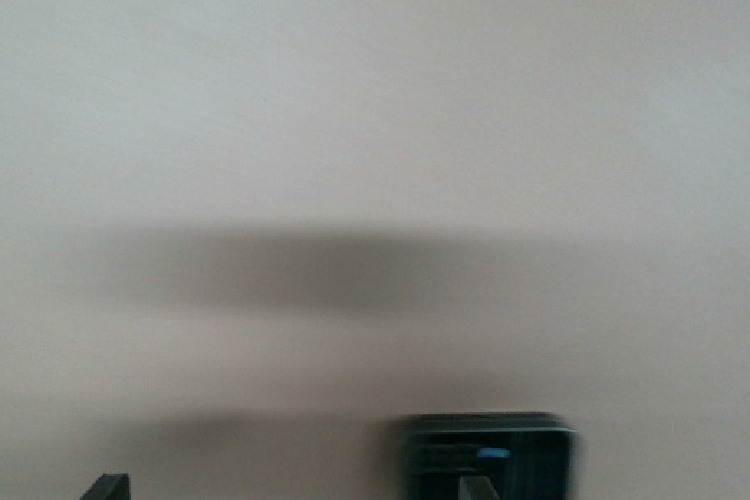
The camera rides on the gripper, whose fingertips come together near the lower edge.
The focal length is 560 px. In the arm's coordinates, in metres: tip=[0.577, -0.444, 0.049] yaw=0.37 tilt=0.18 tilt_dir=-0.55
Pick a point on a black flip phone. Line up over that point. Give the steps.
Black flip phone: pixel (522, 450)
Spot straight below the gripper: (288, 395)
Error right in the image: about 0.094 m
Error up in the image: about -0.021 m
Image right, in the arm's axes = (cos(yaw), sin(yaw)) = (cos(0.37), sin(0.37)) = (0.932, 0.362)
Image up, in the arm's axes = (-sin(yaw), cos(yaw)) = (-0.362, 0.932)
Move = error right * image right + error up * image up = 0.094 * (0.932, 0.362) + (-0.021) * (-0.362, 0.932) = (0.095, 0.014) m
Goal = tip + move = (0.577, -0.444) + (0.095, 0.014) = (0.672, -0.430) m
Distance to move = sqrt(0.095^2 + 0.014^2) = 0.096 m
Lined up before moving (within 0.02 m)? 0.096 >= 0.02, so no
